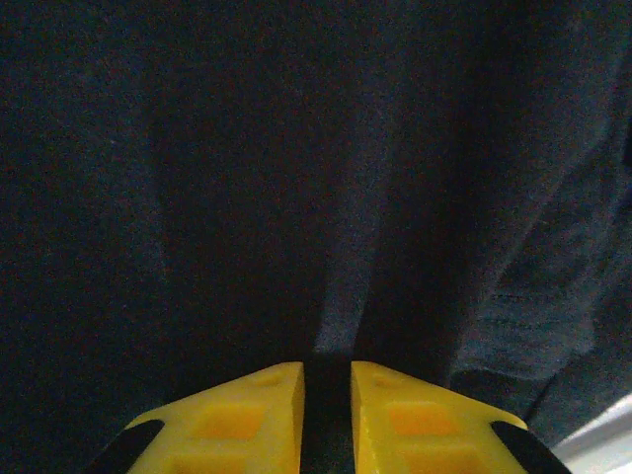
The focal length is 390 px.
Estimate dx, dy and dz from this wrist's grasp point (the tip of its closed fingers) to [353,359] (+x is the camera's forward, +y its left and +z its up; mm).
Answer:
(2, -7, 5)

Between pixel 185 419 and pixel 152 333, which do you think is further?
pixel 152 333

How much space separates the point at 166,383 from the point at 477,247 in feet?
0.259

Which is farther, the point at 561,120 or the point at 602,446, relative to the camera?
the point at 602,446

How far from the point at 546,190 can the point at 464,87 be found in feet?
0.097

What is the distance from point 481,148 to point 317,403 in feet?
0.233

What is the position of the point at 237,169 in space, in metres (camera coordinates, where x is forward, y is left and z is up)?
(0.076, 0.016, 0.013)

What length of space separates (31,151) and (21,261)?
0.022m

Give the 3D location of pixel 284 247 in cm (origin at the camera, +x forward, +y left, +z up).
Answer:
(8.3, 0.8, -0.2)

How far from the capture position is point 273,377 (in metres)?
0.080

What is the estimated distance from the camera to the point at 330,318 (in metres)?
0.091

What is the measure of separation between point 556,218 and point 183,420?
9.4 cm

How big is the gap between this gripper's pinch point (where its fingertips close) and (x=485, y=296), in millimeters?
44

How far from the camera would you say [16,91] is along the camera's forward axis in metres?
0.064

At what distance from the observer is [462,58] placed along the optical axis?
0.078 metres

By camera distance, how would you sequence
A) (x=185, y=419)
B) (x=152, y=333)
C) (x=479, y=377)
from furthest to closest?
1. (x=479, y=377)
2. (x=152, y=333)
3. (x=185, y=419)

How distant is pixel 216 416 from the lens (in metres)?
0.070

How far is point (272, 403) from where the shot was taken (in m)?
0.070

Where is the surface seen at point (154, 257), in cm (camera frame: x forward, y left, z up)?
(7.9, 3.4, -0.4)

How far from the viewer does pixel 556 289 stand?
0.101 meters

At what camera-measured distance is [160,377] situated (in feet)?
0.290

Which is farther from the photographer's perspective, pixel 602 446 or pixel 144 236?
pixel 602 446

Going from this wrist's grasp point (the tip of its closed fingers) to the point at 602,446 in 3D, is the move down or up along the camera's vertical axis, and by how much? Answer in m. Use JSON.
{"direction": "down", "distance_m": 0.051}

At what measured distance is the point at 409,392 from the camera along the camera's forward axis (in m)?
0.073

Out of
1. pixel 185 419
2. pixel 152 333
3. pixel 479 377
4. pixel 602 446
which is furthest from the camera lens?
pixel 602 446

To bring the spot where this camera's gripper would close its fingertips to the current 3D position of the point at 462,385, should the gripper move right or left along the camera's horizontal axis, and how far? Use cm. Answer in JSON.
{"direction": "right", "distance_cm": 4.0}
